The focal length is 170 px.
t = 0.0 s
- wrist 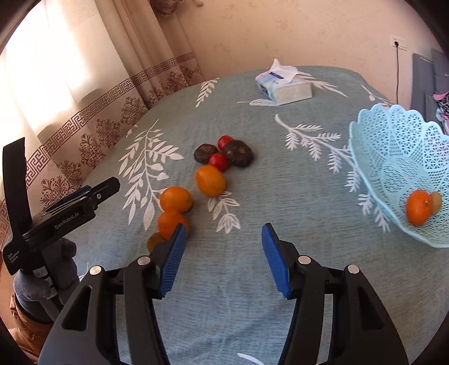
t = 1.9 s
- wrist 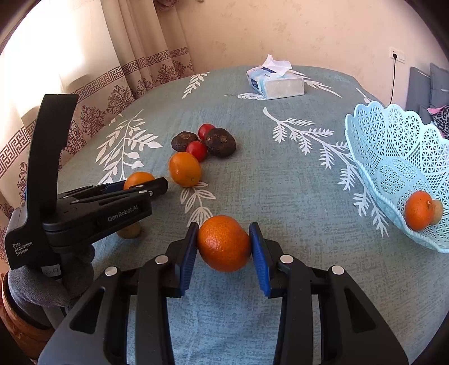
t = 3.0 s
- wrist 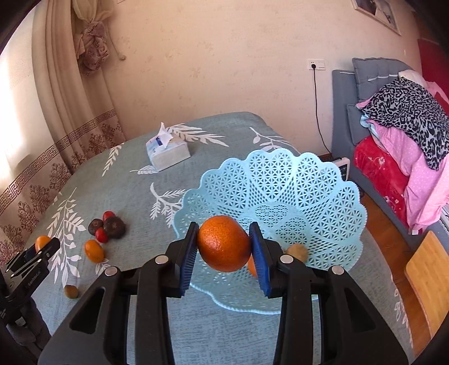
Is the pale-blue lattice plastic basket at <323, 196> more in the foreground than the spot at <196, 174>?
yes

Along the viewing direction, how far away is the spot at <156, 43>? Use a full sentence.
From where the picture was taken, the spot at <156, 43> is about 31.3in away.

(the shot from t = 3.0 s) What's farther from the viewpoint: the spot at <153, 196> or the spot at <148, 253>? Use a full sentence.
Of the spot at <153, 196> and the spot at <148, 253>, the camera is farther from the spot at <153, 196>.

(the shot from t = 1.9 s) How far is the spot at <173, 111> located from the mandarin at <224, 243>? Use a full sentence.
The Euclidean distance from the spot at <173, 111> to the mandarin at <224, 243> measures 14.0in.

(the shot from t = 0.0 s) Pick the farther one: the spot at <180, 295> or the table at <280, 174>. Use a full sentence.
Comparing the table at <280, 174> and the spot at <180, 295>, the more distant object is the table at <280, 174>.

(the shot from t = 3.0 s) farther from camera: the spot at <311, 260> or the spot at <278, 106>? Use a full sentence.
Looking at the spot at <311, 260> and the spot at <278, 106>, the one further back is the spot at <278, 106>.

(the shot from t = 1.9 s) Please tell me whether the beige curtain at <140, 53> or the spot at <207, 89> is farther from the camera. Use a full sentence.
Out of the beige curtain at <140, 53> and the spot at <207, 89>, the one further from the camera is the beige curtain at <140, 53>.

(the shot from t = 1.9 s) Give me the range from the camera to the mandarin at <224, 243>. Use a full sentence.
The range from the camera to the mandarin at <224, 243> is 3.8in.

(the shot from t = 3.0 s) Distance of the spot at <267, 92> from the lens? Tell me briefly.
The spot at <267, 92> lies at roughly 43.1in from the camera.

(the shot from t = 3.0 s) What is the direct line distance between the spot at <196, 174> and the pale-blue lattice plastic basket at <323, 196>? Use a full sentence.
The 3D distance between the spot at <196, 174> and the pale-blue lattice plastic basket at <323, 196> comes to 9.6in.

